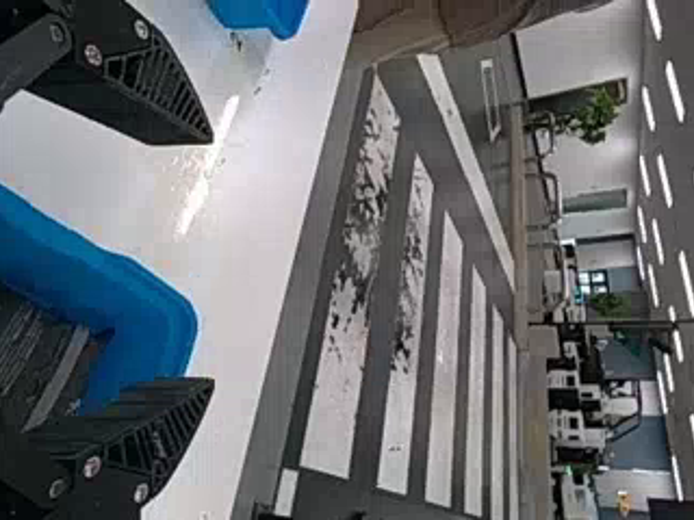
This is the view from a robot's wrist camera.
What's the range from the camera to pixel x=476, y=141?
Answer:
Estimated at 552.9 cm.
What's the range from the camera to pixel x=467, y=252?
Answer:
Estimated at 453.7 cm.
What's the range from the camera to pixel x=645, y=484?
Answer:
Estimated at 1033.3 cm.
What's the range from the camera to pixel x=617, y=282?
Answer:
Estimated at 1045.8 cm.
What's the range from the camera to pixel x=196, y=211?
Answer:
Estimated at 46.5 cm.
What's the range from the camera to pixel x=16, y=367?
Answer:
Estimated at 27.5 cm.
